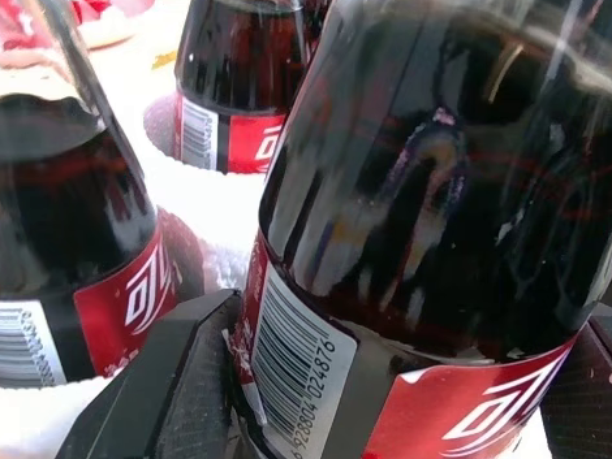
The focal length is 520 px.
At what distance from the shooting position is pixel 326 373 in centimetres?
6.7

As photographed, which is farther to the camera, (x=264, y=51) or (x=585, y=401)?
(x=264, y=51)

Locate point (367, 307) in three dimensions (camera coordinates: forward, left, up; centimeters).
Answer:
(6.2, -0.8, -1.0)

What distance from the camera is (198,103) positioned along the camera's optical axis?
0.593 feet

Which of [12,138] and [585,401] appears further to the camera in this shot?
[12,138]

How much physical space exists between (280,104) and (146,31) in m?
0.388

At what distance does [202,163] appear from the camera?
0.187 m

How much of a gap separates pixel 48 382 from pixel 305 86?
0.293 feet

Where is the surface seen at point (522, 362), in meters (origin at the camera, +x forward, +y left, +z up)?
(0.063, -0.028, -0.017)

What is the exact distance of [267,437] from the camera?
3.16 inches

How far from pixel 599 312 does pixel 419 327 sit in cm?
3.5

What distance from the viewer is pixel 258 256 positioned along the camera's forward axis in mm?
75

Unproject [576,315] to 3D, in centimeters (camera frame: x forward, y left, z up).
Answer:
(6.4, -3.5, -1.1)

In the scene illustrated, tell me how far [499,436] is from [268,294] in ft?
0.129

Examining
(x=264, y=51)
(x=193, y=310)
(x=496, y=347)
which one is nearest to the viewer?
(x=496, y=347)

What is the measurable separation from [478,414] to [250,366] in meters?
0.035

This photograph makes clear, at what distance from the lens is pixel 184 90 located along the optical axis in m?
0.182

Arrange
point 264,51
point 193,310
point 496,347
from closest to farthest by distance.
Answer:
point 496,347, point 193,310, point 264,51

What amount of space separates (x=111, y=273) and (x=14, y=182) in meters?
0.027

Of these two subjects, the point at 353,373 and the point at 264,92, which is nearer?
the point at 353,373

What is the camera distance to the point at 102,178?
113 millimetres

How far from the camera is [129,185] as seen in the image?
12.2 centimetres

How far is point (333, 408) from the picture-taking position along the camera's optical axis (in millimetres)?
68
